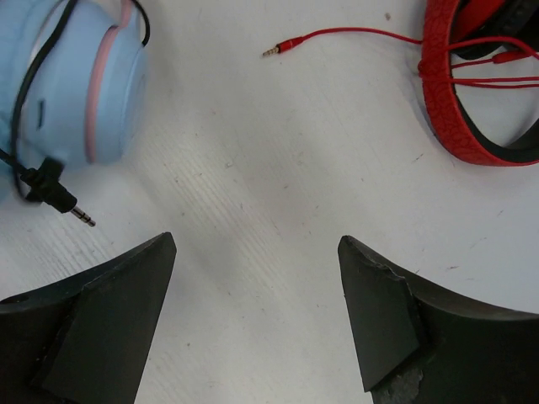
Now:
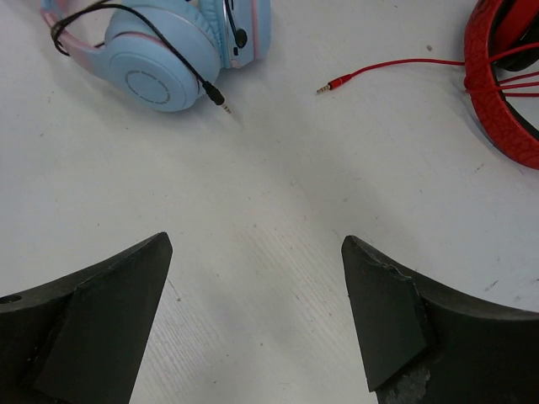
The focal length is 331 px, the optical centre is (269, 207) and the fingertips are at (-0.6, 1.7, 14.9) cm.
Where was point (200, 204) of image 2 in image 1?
[116, 186]
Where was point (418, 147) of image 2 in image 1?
[364, 131]
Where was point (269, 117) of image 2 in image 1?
[206, 81]
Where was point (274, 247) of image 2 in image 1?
[205, 240]
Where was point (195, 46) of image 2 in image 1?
out of view
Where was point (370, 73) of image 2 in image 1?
[323, 38]
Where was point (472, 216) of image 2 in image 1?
[406, 207]
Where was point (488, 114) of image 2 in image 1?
[436, 104]
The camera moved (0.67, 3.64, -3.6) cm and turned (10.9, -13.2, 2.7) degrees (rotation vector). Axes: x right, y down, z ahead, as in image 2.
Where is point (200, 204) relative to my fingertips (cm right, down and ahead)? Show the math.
Same point in image 1: (116, 186)
Lens distortion: small
Corrected for the turn = (116, 186) rotated by (-10.9, 13.2, -2.7) degrees = (201, 254)
Shift in y = 254 − 204 = 50 px
Pixels from centre = 254 − 207 = 47 px
Depth = (focal length × move down − pixels from centre × move ahead) ÷ shift = (331 × 3.64 − 47 × (-3.6)) ÷ 50 = (1204.84 − (-169.2)) ÷ 50 = 1374.04 ÷ 50 = 27.5 cm
Right of the camera = (x − centre x) × depth ÷ focal length = (200 − 269) × 27.5 ÷ 331 = -5.7 cm
Down from the camera = (y − centre y) × depth ÷ focal length = (204 − 207) × 27.5 ÷ 331 = -0.2 cm
From the fingertips = (right, down, depth) − fingertips = (-5.7, -0.2, 27.5) − (-0.6, 1.7, 14.9) = (-5.1, -1.9, 12.6) cm
Between the fingers? no
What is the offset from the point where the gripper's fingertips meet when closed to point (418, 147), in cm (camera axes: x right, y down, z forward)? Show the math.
Same point in image 1: (364, 131)
Lens distortion: small
Corrected for the turn = (364, 131) rotated by (-10.9, 13.2, -2.7) degrees = (447, 185)
Shift in y = 185 − 147 = 38 px
Pixels from centre = 185 − 207 = -22 px
Depth = (focal length × move down − pixels from centre × move ahead) ÷ shift = (331 × 3.64 − (-22) × (-3.6)) ÷ 38 = (1204.84 − 79.2) ÷ 38 = 1125.64 ÷ 38 = 29.6 cm
Right of the camera = (x − centre x) × depth ÷ focal length = (418 − 269) × 29.6 ÷ 331 = 13.3 cm
Down from the camera = (y − centre y) × depth ÷ focal length = (147 − 207) × 29.6 ÷ 331 = -5.4 cm
From the fingertips = (right, down, depth) − fingertips = (13.3, -5.4, 29.6) − (-0.6, 1.7, 14.9) = (13.9, -7.1, 14.7) cm
Between the fingers? no
